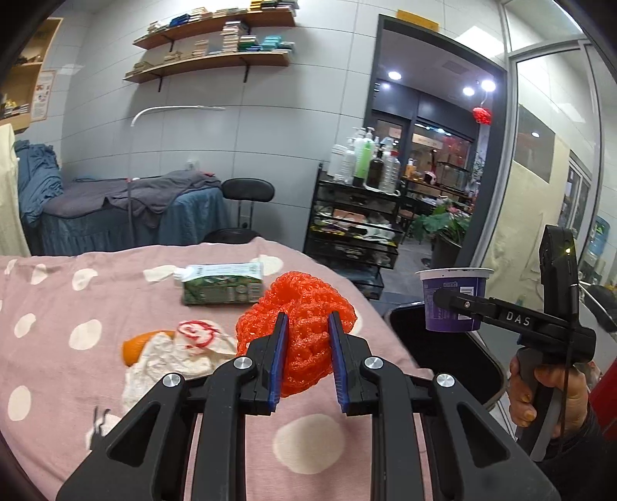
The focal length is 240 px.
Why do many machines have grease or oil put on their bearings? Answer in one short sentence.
It cuts friction and wear so the parts turn smoothly and last longer.

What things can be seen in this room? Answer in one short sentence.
There is a spotted pink cloth with a carton, a red-orange mesh item and a crumpled wrapper on it, plus a black bin, a rolling cart with bottles, a draped bed, a stool and wall shelves.

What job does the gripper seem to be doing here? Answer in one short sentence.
It seems to be picking up items from a spotted cloth, perhaps to clear them into a bin.

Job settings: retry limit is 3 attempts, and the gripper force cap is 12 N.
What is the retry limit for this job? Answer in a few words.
3 attempts

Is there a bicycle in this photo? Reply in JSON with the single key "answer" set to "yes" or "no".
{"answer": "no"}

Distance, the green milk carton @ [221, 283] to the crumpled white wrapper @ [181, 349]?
About 0.4ft

